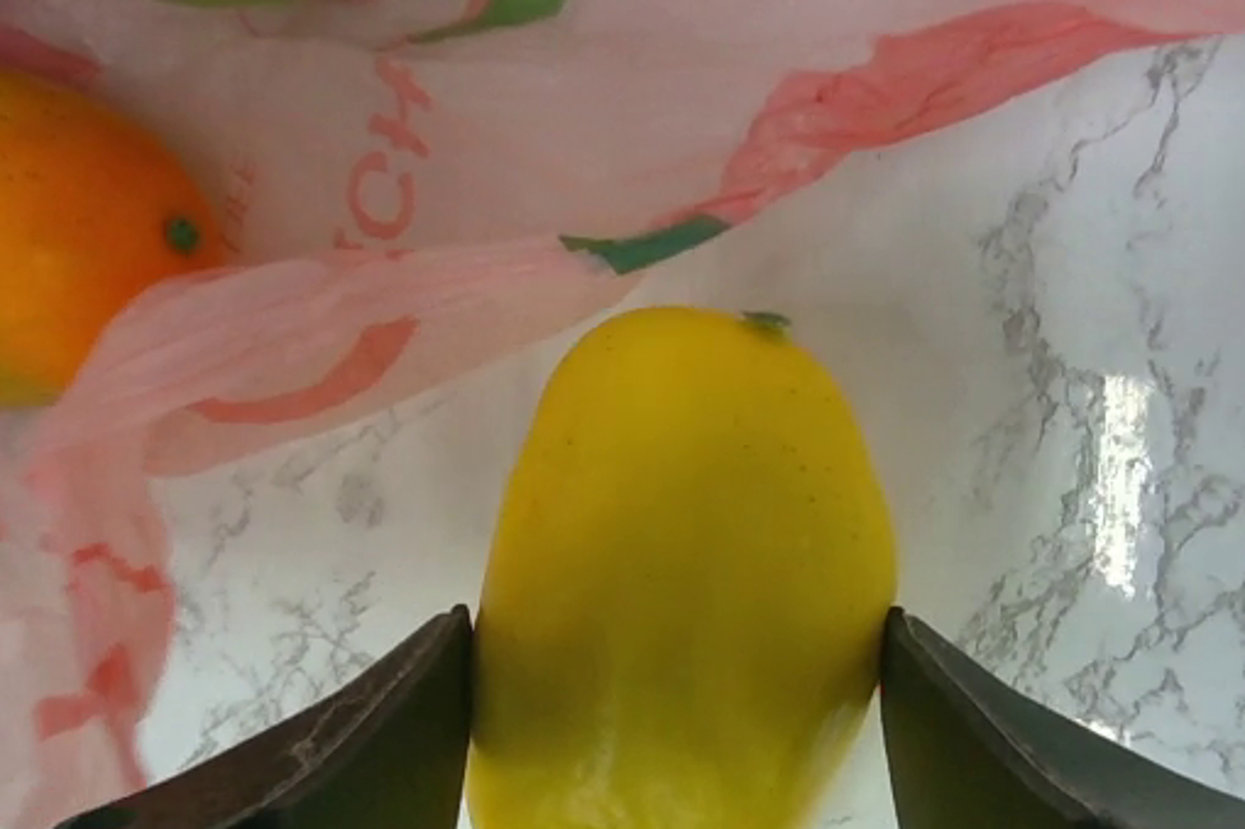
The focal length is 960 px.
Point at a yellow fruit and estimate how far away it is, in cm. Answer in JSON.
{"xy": [690, 583], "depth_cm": 12.6}
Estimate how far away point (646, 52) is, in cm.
18.0
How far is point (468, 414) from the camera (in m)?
0.205
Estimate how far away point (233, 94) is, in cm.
19.1
